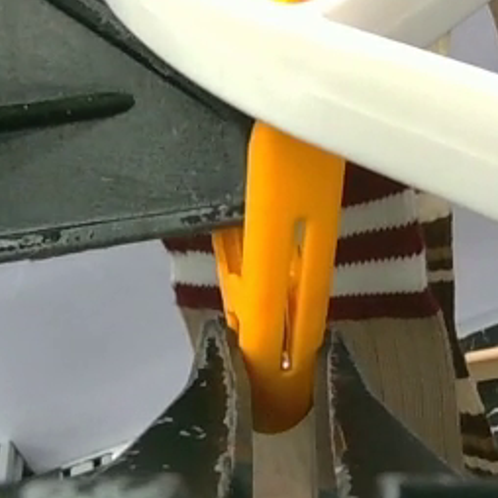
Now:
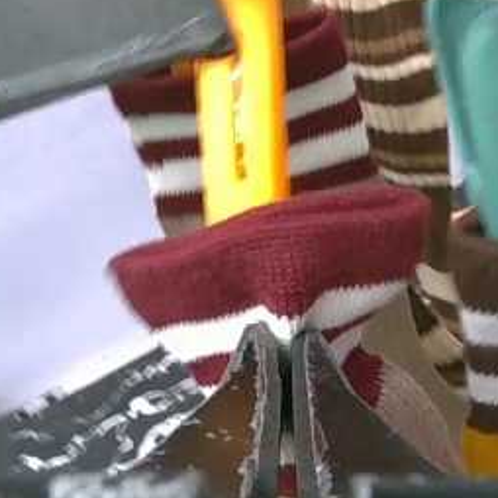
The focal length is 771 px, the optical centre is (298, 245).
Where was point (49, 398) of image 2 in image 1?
[95, 463]
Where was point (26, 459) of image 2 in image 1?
out of view
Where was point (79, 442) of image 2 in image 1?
out of view
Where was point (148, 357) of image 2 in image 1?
hidden
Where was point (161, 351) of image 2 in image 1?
hidden
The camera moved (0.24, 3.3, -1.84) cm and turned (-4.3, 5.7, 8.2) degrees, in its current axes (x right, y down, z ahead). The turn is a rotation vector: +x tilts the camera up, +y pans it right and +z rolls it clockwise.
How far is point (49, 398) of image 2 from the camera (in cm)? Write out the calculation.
In image 1: (95, 463)
Lens distortion: small
With the camera's turn undone = (95, 463) rotated by (4.3, -5.7, -8.2) degrees = (46, 440)
Shift in y = 440 − 398 = 42 px
Pixels from centre = 440 − 245 = 195 px
Depth = (focal length × move down − pixels from centre × move ahead) ÷ shift = (771 × 3.3 − 195 × (-1.84)) ÷ 42 = (2544.3 − (-358.8)) ÷ 42 = 2903.1 ÷ 42 = 69.1 cm
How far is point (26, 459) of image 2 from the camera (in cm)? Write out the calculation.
In image 1: out of view, so can't triangulate
Depth by eye ≈ 65.2 cm
